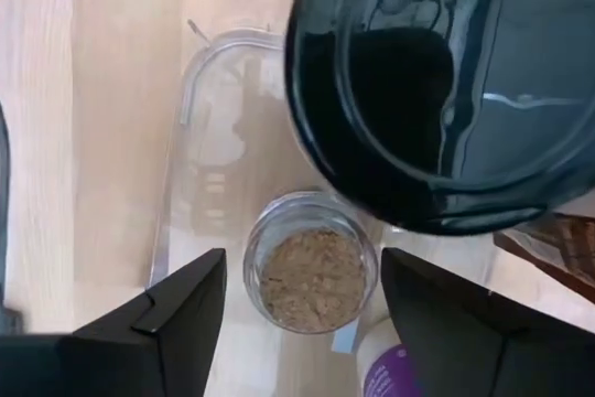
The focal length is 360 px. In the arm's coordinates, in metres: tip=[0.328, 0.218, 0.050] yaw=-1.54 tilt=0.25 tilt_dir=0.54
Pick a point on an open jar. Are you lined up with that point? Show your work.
Open jar: at (313, 275)
Where the gripper would land: (303, 261)
Offset right in the image ≈ 0.003 m
Offset up in the image ≈ 0.000 m
Image right, in the arm's axes = (cos(yaw), sin(yaw)) = (cos(-1.54), sin(-1.54)) = (0.031, -1.000)
Image up, in the arm's axes = (-sin(yaw), cos(yaw)) = (1.000, 0.031)
Move = offset right × image right + offset up × image up = 0.003 × (0.031, -1.000) + 0.000 × (1.000, 0.031) = (0.000, -0.003) m
Target = tip + move = (0.328, 0.218) + (0.000, -0.003) = (0.328, 0.215) m
Distance to move = √(0.000² + (-0.003)²) = 0.003 m
Lined up (within 0.02 m)? 0.003 < 0.02, so yes
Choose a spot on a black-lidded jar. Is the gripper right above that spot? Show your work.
Black-lidded jar: at (453, 99)
Where the gripper would land: (303, 261)
Offset right in the image ≈ 0.018 m
Offset up in the image ≈ 0.038 m
Image right, in the arm's axes = (cos(yaw), sin(yaw)) = (cos(-1.54), sin(-1.54)) = (0.031, -1.000)
Image up, in the arm's axes = (-sin(yaw), cos(yaw)) = (1.000, 0.031)
Move = offset right × image right + offset up × image up = 0.018 × (0.031, -1.000) + 0.038 × (1.000, 0.031) = (0.039, -0.017) m
Target = tip + move = (0.328, 0.218) + (0.039, -0.017) = (0.367, 0.201) m
Distance to move = √(0.039² + (-0.017)²) = 0.043 m
Lined up (within 0.02 m)? 0.043 ≥ 0.02, so no
